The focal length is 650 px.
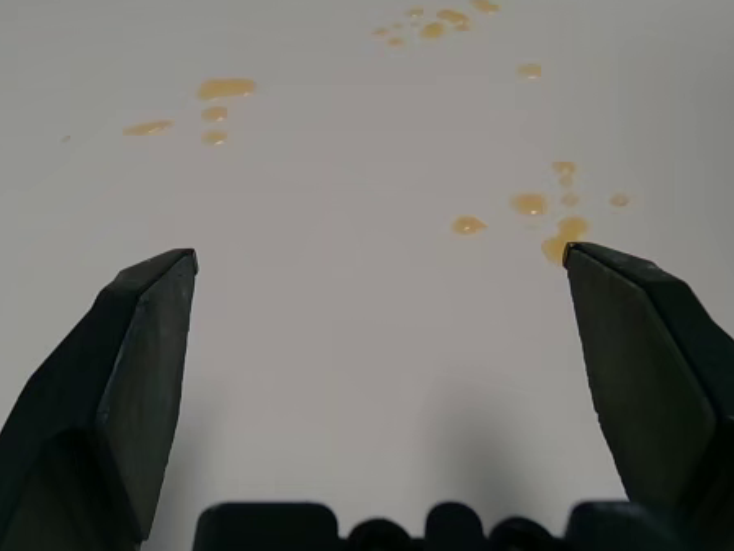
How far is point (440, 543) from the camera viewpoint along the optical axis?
0.06m

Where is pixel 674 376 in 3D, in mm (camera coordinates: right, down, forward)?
(41, 14, 89)

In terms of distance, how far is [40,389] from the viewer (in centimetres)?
7.8

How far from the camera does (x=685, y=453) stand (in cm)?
8.5

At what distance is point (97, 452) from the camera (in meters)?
0.08

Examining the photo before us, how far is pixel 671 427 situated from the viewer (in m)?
0.09

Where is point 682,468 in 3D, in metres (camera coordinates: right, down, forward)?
(0.040, 0.025, 0.086)

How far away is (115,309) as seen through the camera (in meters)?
0.09

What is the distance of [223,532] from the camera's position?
0.07m

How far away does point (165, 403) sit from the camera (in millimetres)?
101

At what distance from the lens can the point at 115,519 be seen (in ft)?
0.28

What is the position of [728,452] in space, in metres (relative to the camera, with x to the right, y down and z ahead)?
(0.043, 0.021, 0.080)
